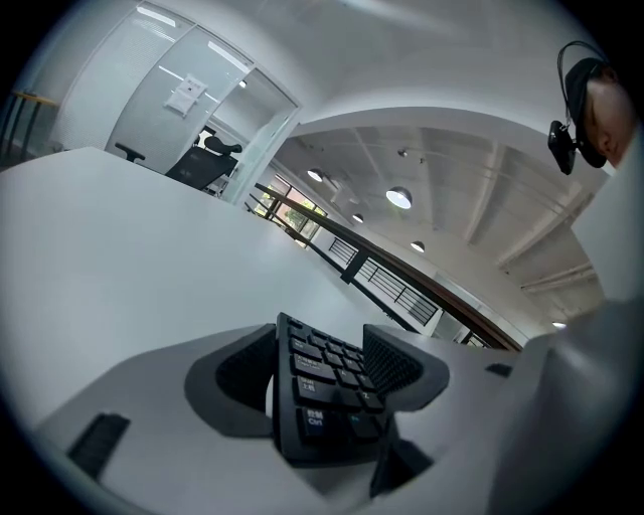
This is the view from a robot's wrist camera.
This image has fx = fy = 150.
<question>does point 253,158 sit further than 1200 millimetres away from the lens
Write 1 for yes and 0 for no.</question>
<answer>1</answer>
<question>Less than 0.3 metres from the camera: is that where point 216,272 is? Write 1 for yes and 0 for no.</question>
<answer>1</answer>
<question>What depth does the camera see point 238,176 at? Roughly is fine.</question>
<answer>Around 224 centimetres.</answer>
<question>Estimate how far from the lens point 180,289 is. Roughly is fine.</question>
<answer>Around 14 centimetres.</answer>
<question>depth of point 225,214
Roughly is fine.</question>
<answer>Around 51 centimetres.</answer>
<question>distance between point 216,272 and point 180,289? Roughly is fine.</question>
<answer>Around 8 centimetres.</answer>
